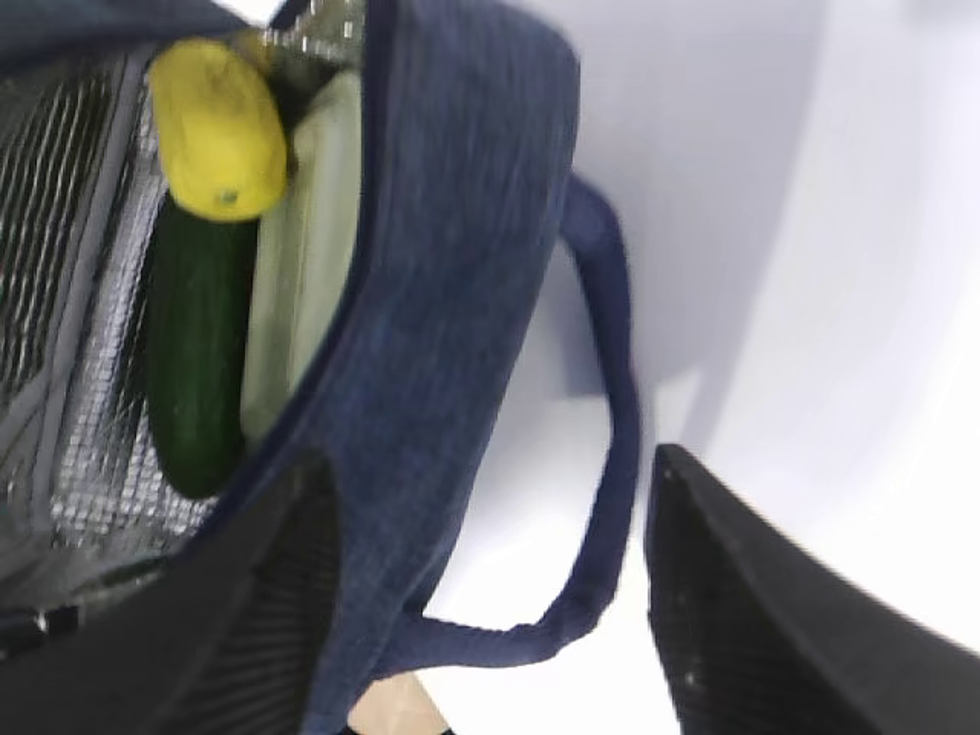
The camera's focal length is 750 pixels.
Next: overall length of the yellow lemon. In cm, please. Round it. Tell me briefly. Probably 6 cm.
I'm about to grab the yellow lemon. How wide is it (cm)? Round it. Tell me briefly. 4 cm
Based on this photo, what's the distance between the dark green cucumber near (196, 360) and the loop handle near (613, 398) (cm)? Round it. Tell me briefly. approx 17 cm
